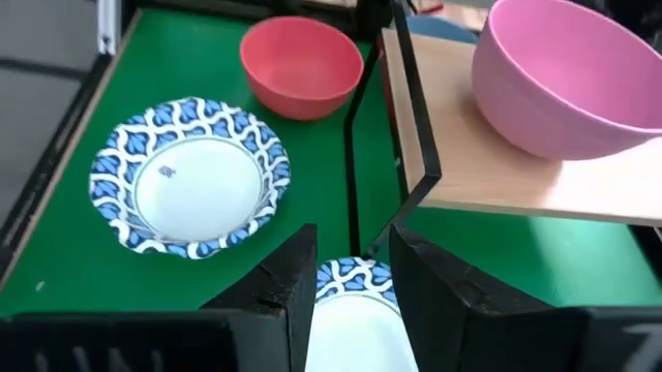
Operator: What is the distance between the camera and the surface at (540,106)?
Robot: 220 mm
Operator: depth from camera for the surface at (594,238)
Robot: 437 mm
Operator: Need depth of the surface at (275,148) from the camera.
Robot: 365 mm
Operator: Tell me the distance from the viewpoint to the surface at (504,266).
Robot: 389 mm
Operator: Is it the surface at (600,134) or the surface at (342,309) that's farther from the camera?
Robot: The surface at (342,309)
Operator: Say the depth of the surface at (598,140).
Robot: 216 mm
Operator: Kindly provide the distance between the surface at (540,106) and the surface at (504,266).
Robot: 232 mm
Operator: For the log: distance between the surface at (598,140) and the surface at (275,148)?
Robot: 276 mm
